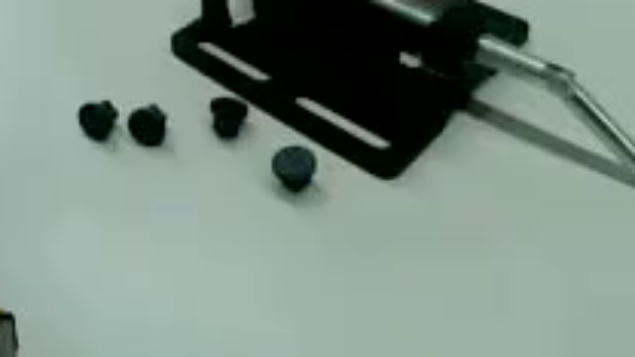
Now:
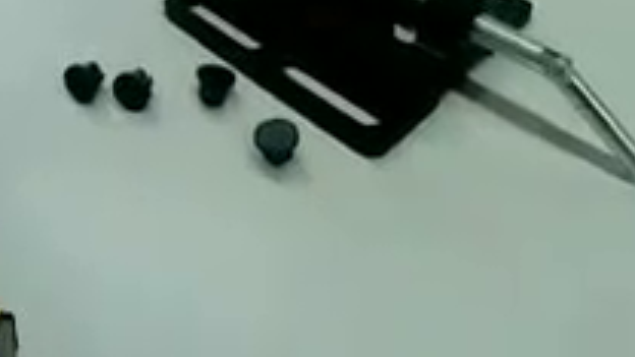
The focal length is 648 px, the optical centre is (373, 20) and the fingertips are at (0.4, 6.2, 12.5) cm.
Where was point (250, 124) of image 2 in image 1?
[267, 153]
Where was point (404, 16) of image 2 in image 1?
[409, 42]
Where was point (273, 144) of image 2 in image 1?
[291, 171]
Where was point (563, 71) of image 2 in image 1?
[566, 84]
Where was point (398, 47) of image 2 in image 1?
[404, 71]
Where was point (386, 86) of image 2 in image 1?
[394, 110]
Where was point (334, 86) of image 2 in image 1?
[344, 113]
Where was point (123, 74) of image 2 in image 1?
[137, 111]
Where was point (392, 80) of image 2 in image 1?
[400, 104]
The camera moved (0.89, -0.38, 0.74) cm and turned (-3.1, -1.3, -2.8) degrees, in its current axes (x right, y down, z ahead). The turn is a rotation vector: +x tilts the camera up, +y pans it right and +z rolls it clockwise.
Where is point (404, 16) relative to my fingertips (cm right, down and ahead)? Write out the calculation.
Match in image 1: (409, 42)
Lens distortion: small
Without the rotation = (409, 42) rotated by (3.1, 1.3, 2.8) degrees = (423, 9)
Disparity in x = 423 - 404 = 19 px
Pixels from centre = 423 - 373 = 50 px
Depth = (focal length * move right - pixels from centre * move ahead) / disparity = (648 * 0.89 - 50 * 0.74) / 19 = (576.72 - 37) / 19 = 539.72 / 19 = 28.4 cm
Right of the camera = (x - centre x) * depth / focal length = (404 - 373) * 28.4 / 648 = 1.4 cm
Down from the camera = (y - centre y) * depth / focal length = (16 - 20) * 28.4 / 648 = -0.2 cm
Offset = (right, down, depth) - fingertips = (1.4, -0.2, 28.4) - (0.4, 6.2, 12.5) = (1.0, -6.4, 15.9) cm
Is that point where the fingertips would close? no
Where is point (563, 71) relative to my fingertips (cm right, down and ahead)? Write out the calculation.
Match in image 1: (566, 84)
Lens distortion: small
Without the rotation = (566, 84) rotated by (3.1, 1.3, 2.8) degrees = (579, 59)
Disparity in x = 579 - 563 = 16 px
Pixels from centre = 579 - 373 = 206 px
Depth = (focal length * move right - pixels from centre * move ahead) / disparity = (648 * 0.89 - 206 * 0.74) / 16 = (576.72 - 152.44) / 16 = 424.28 / 16 = 26.5 cm
Right of the camera ~ 8.0 cm
Down from the camera ~ 2.2 cm
Offset = (right, down, depth) - fingertips = (8.0, 2.2, 26.5) - (0.4, 6.2, 12.5) = (7.6, -4.0, 14.0) cm
Is that point where the fingertips would close? no
